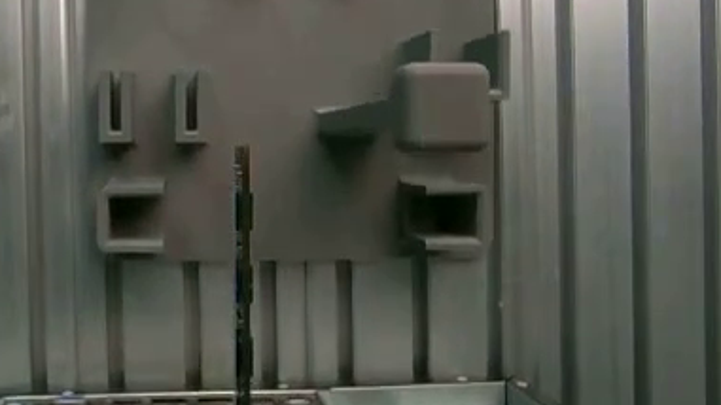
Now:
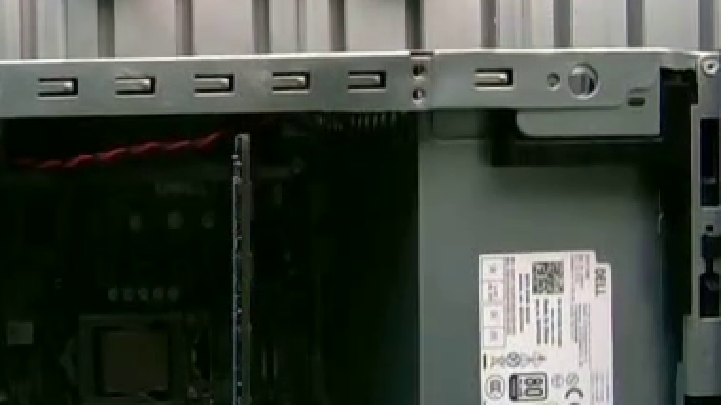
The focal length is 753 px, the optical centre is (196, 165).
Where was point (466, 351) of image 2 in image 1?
out of view
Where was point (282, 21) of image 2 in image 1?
[290, 306]
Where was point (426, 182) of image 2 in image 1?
out of view
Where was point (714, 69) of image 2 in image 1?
out of view
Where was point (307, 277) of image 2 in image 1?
out of view
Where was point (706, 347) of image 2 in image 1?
out of view
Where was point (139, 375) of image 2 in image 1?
out of view
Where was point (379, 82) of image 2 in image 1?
out of view
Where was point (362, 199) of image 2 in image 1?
out of view
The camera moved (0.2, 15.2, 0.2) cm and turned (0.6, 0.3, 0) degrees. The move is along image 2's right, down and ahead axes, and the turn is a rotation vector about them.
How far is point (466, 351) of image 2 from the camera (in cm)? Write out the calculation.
Same point in image 1: out of view, so can't triangulate
Estimated depth: about 23.3 cm
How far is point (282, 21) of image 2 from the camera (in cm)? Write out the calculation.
Same point in image 1: (290, 306)
Lens distortion: small
Corrected for the turn = (290, 306) rotated by (-0.6, -0.3, 0) degrees = (286, 314)
Disparity in y = 314 - 21 = 293 px
Pixels from centre = 314 - 165 = 149 px
Depth = (focal length * move down - pixels from centre * move ahead) / disparity = (753 * 15.2 - 149 * 0.2) / 293 = (11445.6 - 29.8) / 293 = 11415.8 / 293 = 39.0 cm
